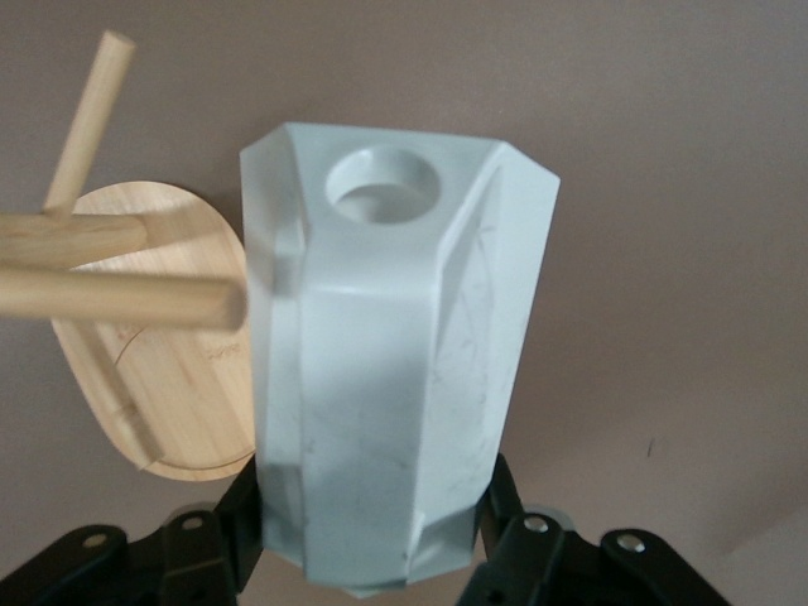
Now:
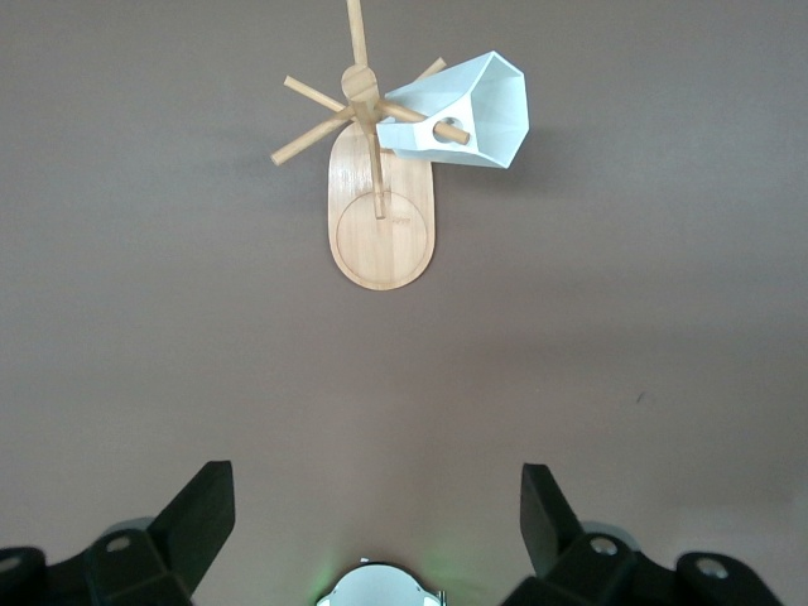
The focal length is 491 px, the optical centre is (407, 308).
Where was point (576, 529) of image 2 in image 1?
on the gripper
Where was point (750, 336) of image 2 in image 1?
[752, 317]
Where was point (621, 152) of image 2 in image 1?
[532, 124]
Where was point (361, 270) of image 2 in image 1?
[188, 457]
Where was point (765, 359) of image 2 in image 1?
[774, 337]
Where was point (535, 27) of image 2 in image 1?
out of view
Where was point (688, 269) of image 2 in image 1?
[663, 261]
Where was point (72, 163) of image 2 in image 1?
out of view
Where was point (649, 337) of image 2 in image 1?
[641, 369]
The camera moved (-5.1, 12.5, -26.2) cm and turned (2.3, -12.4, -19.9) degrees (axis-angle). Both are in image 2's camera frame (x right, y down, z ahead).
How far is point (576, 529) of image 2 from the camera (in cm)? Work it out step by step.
Same point in image 1: it moves with the camera, so can't triangulate
Estimated depth ≈ 11.7 cm
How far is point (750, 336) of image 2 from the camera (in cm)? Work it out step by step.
Same point in image 1: (752, 317)
Lens distortion: small
Corrected for the turn = (752, 317) rotated by (-2.3, 12.4, 19.9) degrees = (909, 503)
Parallax in y = 503 − 336 = 167 px
Pixels from centre = 503 − 308 = 195 px
Depth = (focal length × move down − pixels from centre × move ahead) / parallax = (491 × 12.5 − 195 × (-26.2)) / 167 = (6137.5 − (-5109)) / 167 = 11246.5 / 167 = 67.3 cm
